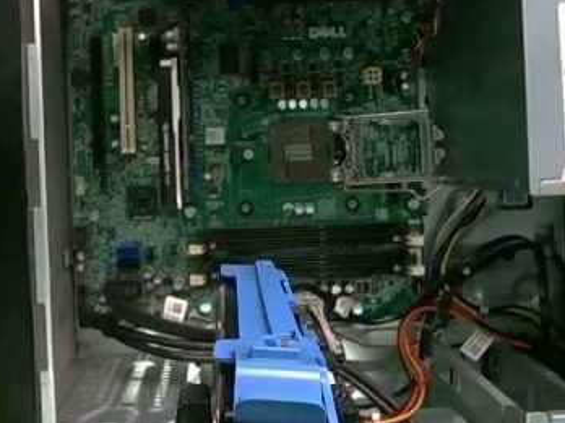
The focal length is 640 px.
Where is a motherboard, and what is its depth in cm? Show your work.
Pixel: (241, 133)
Edges: (72, 150), (432, 147)
Span in the image = √((432 - 72)² + (150 - 147)²) = 360 px
Real span ≈ 24.6 cm
Depth = focal length · real span / span in the image = 640 · 24.6 / 360 = 43.7 cm
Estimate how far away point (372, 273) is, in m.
0.446
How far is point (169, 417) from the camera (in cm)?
33.0
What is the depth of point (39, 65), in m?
0.297
